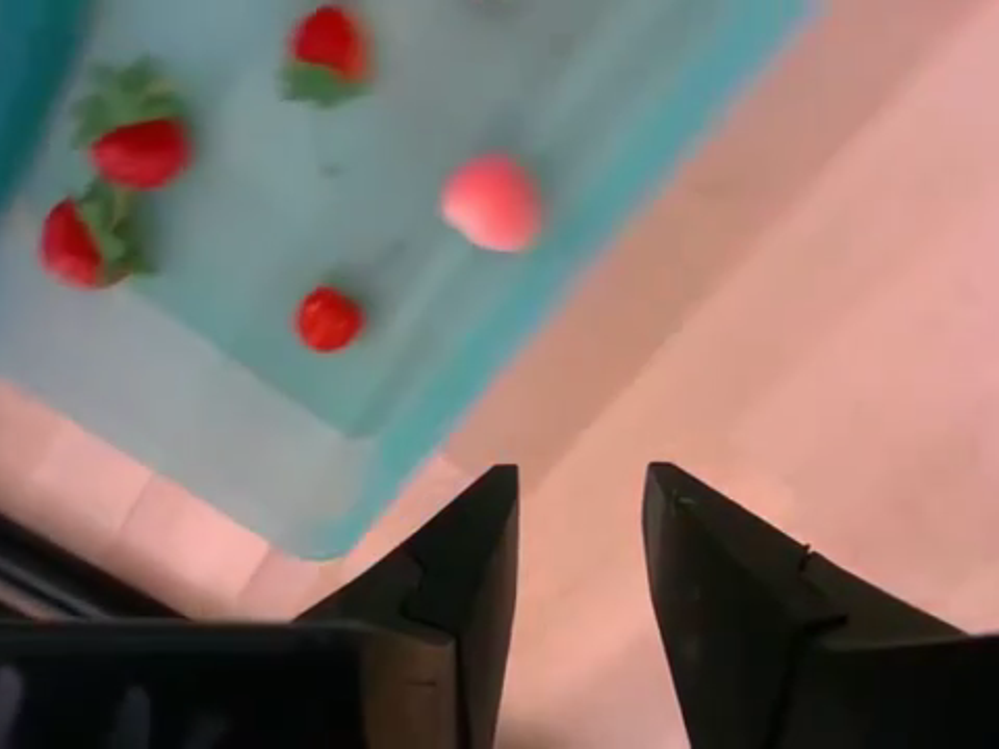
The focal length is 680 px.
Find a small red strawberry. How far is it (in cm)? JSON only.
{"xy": [88, 248], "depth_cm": 24.2}
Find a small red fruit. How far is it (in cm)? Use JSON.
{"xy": [329, 321], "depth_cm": 25.5}
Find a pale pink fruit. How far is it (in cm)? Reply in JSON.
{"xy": [490, 194], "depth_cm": 23.3}
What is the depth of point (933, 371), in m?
0.272
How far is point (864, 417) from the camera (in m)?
0.281
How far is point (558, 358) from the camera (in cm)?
27.6
